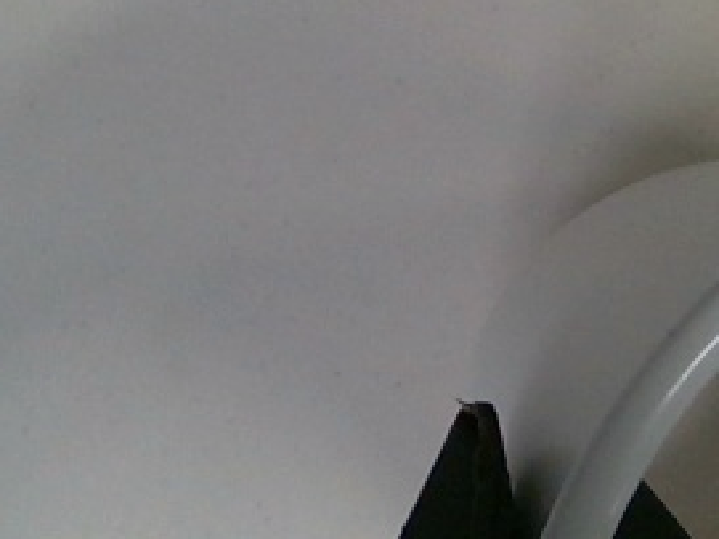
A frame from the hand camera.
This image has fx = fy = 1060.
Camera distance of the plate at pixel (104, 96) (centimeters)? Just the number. 17.0
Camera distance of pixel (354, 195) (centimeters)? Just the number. 16.8
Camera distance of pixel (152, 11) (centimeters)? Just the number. 16.9
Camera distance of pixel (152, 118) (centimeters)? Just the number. 16.9
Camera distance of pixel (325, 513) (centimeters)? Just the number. 16.8
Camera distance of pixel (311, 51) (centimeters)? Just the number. 16.8
